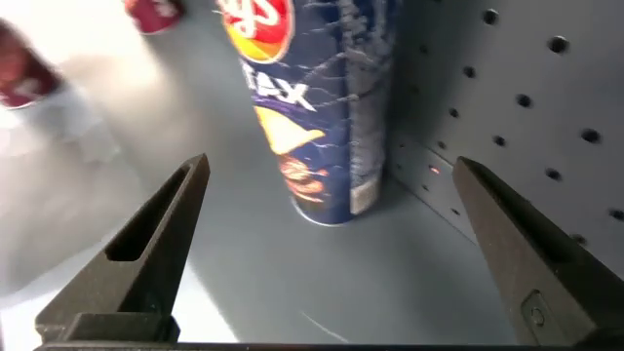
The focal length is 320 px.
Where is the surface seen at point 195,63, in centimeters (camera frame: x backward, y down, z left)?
(-35.7, -12.5, 13.0)

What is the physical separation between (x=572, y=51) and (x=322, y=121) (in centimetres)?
9.0

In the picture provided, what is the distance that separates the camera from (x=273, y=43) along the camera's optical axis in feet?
0.37

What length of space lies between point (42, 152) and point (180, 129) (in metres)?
0.14

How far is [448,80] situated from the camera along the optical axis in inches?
5.81

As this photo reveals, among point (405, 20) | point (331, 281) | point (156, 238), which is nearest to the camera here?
point (156, 238)

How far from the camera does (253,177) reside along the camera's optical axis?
26.8cm

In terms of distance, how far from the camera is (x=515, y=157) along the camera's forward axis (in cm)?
14.4

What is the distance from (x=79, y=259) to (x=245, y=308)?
143mm

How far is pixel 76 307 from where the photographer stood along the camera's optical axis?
2.54 inches

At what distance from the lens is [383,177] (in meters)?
0.25

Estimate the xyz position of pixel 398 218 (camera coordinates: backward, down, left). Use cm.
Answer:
(-23.1, 3.2, -6.4)

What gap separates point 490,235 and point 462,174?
26mm

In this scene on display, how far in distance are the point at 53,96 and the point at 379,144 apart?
390 mm

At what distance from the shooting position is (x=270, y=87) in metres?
0.14

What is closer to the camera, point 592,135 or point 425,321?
point 592,135

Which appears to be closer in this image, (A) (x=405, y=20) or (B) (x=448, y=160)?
(A) (x=405, y=20)

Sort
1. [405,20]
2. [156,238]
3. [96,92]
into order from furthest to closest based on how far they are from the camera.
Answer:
1. [96,92]
2. [405,20]
3. [156,238]

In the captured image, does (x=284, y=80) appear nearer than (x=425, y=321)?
Yes

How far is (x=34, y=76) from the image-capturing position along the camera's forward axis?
34.6cm

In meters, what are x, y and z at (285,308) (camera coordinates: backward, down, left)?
(-0.212, 0.089, 0.017)

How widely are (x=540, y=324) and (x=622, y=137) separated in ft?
0.24

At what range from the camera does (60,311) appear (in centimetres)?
6.4
